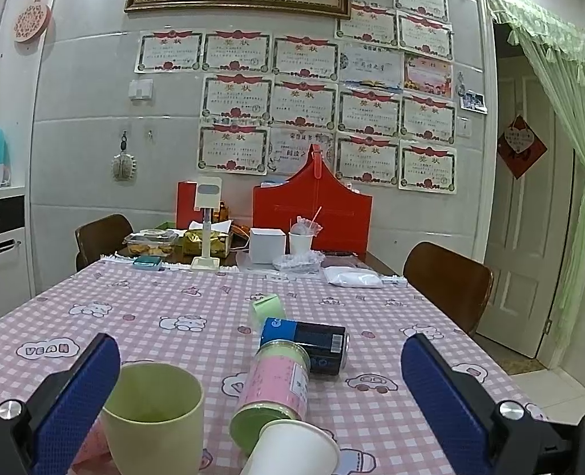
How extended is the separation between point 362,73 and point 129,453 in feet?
4.802

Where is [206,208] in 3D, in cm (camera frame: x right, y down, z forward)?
(-21.4, -7.4, 86.8)

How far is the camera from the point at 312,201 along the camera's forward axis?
3.939 ft

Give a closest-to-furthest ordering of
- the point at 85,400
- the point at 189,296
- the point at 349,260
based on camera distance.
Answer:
the point at 85,400, the point at 189,296, the point at 349,260

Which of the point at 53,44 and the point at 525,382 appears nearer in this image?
the point at 53,44

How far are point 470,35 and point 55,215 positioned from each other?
2115 millimetres

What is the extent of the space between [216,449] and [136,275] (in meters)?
0.573

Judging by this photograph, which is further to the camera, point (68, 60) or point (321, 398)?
point (68, 60)

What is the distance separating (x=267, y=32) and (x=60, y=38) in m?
0.972

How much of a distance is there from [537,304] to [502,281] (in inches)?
12.88

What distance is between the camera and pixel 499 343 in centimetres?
214.6

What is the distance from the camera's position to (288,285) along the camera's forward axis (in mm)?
821

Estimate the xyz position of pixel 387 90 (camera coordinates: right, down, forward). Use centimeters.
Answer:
(40.8, -60.7, 134.9)

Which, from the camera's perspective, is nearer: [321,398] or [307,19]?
[321,398]

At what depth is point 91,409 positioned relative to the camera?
80 mm

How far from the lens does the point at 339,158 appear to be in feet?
4.546

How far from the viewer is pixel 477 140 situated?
1.415 metres

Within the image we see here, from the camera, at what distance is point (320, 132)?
136.2cm

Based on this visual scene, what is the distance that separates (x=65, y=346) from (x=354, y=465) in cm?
40.7

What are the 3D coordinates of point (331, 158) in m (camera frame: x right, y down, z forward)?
(0.158, -0.316, 1.383)

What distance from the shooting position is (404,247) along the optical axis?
147.4 centimetres

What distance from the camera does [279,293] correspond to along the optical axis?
2.479 feet

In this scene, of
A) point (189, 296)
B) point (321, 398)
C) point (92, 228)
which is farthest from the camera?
point (92, 228)
